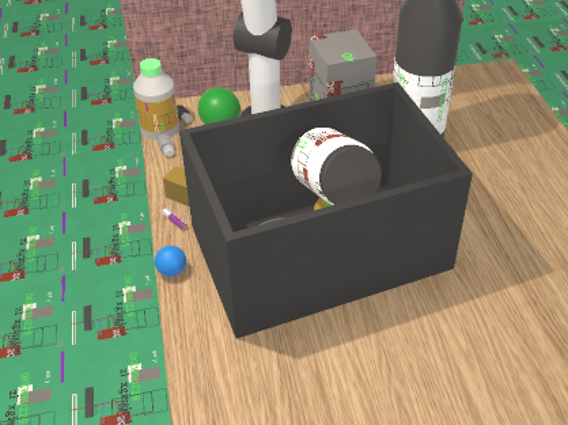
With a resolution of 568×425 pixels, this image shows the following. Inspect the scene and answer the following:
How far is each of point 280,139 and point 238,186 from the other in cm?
8.9

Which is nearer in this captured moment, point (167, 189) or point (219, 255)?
point (219, 255)

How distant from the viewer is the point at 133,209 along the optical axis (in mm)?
2062

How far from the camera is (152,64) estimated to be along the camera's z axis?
1140mm

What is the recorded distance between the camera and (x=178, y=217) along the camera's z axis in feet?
3.51

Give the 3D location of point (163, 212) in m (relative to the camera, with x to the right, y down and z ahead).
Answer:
(-0.165, -0.001, 1.080)

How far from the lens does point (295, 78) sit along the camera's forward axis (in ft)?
5.32

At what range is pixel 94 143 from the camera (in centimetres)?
226.1

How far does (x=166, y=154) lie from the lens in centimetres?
116.4

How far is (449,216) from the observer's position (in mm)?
924

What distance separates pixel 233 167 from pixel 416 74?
0.29m

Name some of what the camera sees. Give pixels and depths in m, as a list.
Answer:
- jar [336, 166]: 0.901 m
- ball [170, 261]: 0.980 m
- bottle [430, 42]: 1.014 m

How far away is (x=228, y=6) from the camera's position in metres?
1.47

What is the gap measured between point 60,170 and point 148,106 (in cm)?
110.0

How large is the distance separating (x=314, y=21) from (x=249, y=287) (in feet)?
2.67

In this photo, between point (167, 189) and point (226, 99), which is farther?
point (226, 99)

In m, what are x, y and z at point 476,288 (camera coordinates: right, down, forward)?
(0.249, 0.099, 0.980)
